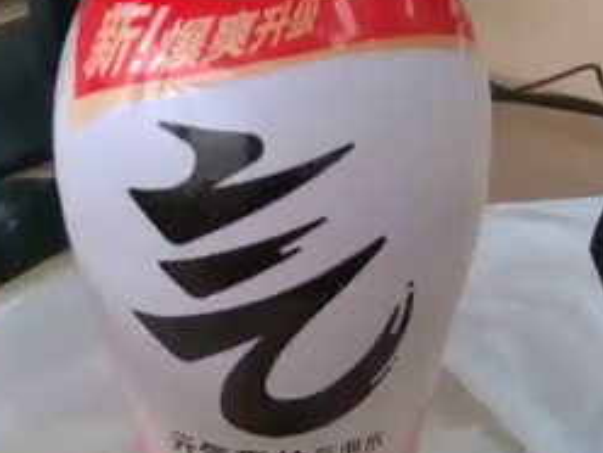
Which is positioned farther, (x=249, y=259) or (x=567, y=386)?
(x=567, y=386)

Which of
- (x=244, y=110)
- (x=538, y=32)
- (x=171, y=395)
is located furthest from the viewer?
(x=538, y=32)

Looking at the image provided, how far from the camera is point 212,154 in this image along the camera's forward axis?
84mm

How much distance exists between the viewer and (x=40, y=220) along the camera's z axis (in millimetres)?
342

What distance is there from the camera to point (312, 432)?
109 mm

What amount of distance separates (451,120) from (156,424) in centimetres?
6.1

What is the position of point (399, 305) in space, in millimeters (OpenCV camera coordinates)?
(12, 10, 100)

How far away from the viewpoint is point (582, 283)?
0.256 meters

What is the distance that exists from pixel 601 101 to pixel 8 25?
417 millimetres

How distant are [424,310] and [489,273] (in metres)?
0.168

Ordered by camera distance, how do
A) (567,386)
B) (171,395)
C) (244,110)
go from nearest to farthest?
(244,110) → (171,395) → (567,386)

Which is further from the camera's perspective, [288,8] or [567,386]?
[567,386]

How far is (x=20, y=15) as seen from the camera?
0.605 metres

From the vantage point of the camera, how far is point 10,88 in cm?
49.0

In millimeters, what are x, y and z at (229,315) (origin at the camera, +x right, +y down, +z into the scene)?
(-9, 11, 94)

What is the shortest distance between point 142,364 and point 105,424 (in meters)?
0.109

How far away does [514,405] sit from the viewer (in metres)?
0.250

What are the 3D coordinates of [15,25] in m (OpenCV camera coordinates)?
(-0.216, -0.150, 0.589)

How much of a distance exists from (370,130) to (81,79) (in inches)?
1.33

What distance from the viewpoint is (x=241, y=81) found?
83 mm

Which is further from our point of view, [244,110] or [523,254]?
[523,254]

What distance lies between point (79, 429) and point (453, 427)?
119 millimetres

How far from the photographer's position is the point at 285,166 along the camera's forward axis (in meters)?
0.085
